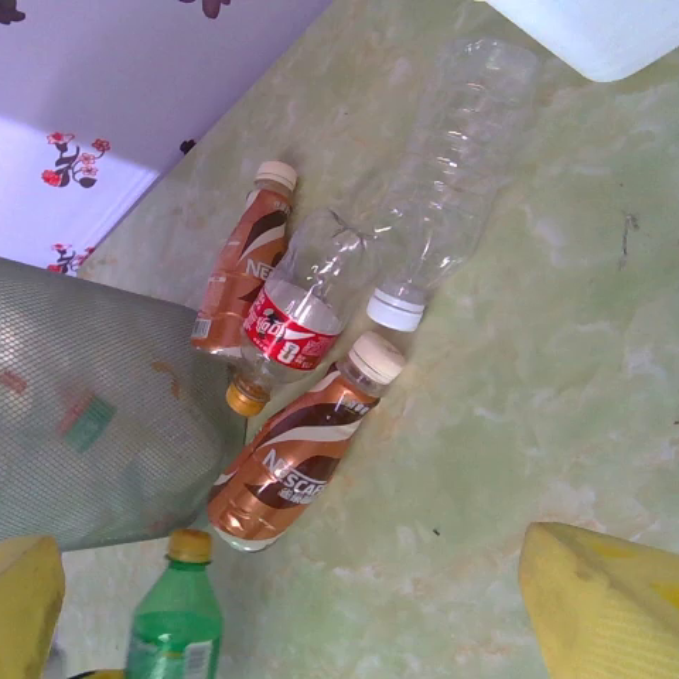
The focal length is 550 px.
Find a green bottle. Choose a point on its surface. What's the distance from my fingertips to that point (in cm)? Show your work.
Where the fingertips would meet: at (290, 556), depth ≈ 9.3 cm
Green bottle: at (177, 630), depth ≈ 35.0 cm
Forward = object depth - fingertip depth = 35.0 - 9.3 = 25.7 cm
Right of the fingertips ≈ -6.7 cm
Down from the fingertips ≈ 14.9 cm
Straight-line distance = √(forward² + right² + down²) = √(25.7² + (-6.7)² + 14.9²) = 30.5 cm
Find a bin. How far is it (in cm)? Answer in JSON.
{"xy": [7, 412], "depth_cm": 34.6}
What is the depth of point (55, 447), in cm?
36.2
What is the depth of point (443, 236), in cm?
30.6
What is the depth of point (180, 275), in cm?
59.8
